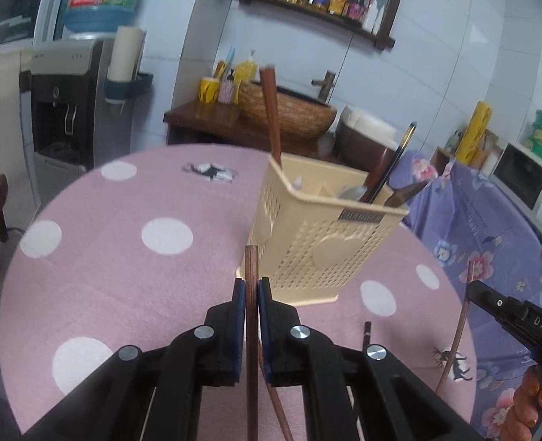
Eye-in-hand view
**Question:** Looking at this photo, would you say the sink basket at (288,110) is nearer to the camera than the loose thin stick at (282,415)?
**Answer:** Nope.

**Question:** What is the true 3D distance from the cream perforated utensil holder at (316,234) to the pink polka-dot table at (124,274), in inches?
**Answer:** 8.2 inches.

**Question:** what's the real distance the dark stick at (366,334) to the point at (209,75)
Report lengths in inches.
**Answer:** 45.9 inches.

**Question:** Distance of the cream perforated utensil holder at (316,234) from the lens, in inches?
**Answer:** 7.9 inches.

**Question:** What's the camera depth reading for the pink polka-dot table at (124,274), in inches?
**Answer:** 9.2 inches.

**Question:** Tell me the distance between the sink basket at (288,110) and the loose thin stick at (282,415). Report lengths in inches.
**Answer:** 30.1 inches.

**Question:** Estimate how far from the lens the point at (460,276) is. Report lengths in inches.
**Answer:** 28.6 inches.

